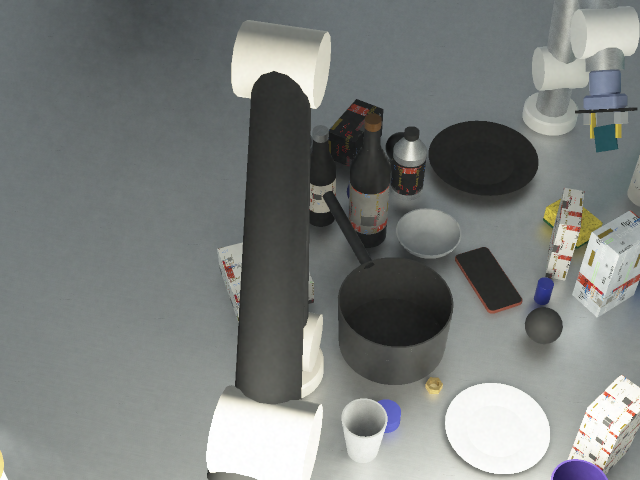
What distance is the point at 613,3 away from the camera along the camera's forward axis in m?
1.767

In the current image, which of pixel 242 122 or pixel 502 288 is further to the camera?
pixel 242 122

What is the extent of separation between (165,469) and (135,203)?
0.620m

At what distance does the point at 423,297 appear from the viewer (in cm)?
175.7

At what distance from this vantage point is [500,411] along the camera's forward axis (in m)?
1.627

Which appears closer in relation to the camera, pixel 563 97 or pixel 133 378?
pixel 133 378

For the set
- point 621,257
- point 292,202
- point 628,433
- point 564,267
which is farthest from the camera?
point 564,267

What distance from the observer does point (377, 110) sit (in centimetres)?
204.2

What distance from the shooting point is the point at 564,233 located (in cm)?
173.4

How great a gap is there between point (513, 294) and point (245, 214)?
2.601 ft

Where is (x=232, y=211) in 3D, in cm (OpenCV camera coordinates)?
(-17.9, -5.8, 194.9)

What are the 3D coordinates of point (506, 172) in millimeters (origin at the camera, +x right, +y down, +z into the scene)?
(395, -143, 2019)

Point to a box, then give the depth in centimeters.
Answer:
(350,131), 199.7 centimeters

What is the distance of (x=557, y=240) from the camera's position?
1.752 meters

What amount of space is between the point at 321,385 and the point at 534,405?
0.366m

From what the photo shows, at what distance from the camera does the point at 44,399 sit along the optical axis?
5.411ft

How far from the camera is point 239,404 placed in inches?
41.19

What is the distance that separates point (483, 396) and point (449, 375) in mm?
74
